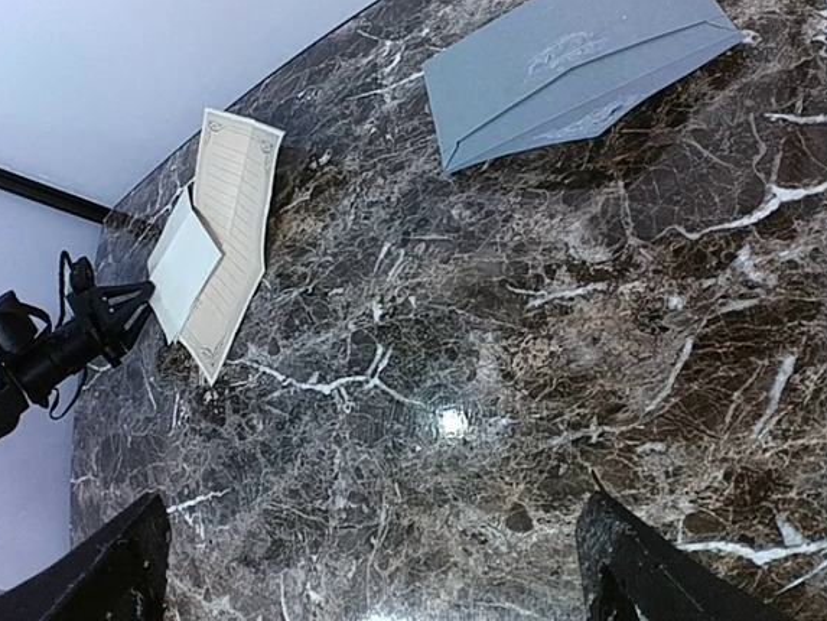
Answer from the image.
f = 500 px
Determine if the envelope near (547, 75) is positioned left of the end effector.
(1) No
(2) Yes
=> (1) No
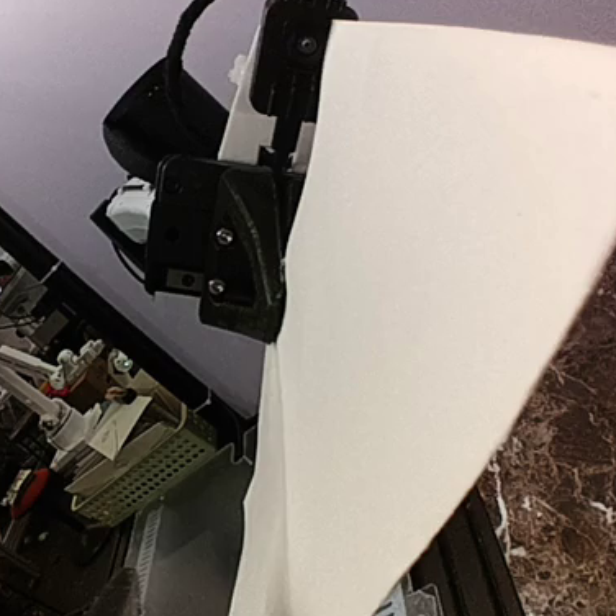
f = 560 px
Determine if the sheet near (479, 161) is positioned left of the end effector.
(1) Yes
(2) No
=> (2) No
